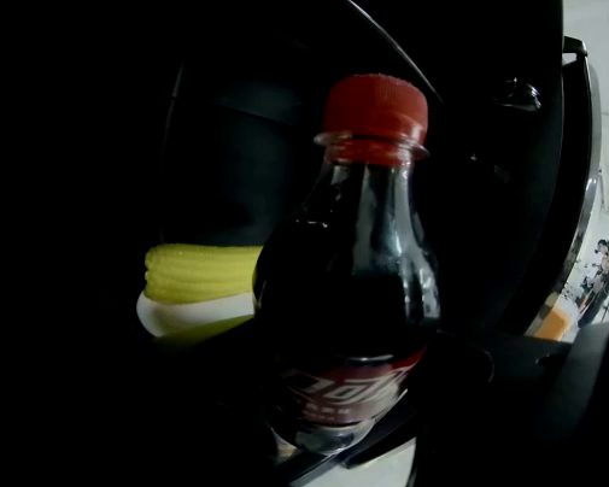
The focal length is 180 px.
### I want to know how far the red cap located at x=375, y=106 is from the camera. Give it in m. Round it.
Depth: 0.06 metres.

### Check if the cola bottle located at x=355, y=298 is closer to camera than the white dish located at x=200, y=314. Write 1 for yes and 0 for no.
1

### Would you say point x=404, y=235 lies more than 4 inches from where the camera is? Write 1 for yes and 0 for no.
0

